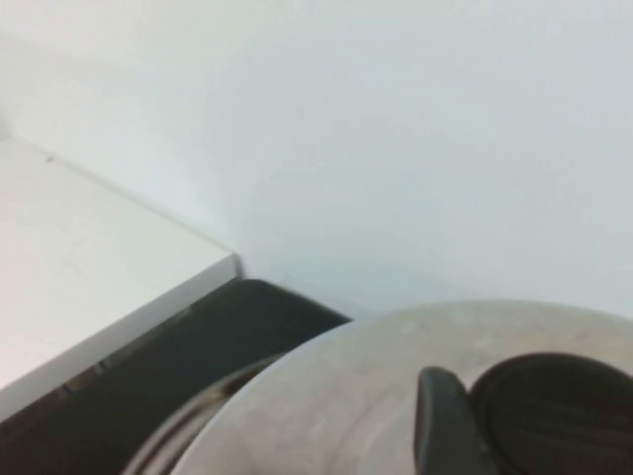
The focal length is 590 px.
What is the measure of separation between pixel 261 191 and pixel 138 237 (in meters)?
0.150

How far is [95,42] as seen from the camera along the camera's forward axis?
0.521 m

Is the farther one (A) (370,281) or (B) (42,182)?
(B) (42,182)

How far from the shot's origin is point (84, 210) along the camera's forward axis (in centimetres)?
59.3

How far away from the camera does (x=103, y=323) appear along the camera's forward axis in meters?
0.456

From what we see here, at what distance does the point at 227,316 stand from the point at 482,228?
217mm

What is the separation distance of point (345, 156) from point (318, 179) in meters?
0.035

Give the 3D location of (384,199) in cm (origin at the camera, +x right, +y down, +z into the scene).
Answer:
(5.0, -3.0, 39.1)

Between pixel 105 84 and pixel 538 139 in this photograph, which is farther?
pixel 105 84

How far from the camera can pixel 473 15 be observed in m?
0.293

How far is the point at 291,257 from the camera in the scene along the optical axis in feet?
1.600

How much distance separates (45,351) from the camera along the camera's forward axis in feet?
1.424

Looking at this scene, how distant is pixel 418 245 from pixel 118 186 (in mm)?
363

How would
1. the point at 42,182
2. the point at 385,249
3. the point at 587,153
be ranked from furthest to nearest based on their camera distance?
the point at 42,182 > the point at 385,249 > the point at 587,153

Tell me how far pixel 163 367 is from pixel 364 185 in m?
0.194

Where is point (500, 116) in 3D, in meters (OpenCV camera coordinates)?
(0.100, -0.066, 0.309)

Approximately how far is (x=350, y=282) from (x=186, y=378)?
0.139 metres

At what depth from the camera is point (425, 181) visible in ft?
1.185

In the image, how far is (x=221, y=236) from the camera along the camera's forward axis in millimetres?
543

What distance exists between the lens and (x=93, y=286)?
493 millimetres

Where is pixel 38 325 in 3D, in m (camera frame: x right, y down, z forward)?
(-0.206, 0.062, 0.458)

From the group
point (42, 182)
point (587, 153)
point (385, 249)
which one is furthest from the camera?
point (42, 182)

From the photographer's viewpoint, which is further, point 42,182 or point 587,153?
point 42,182
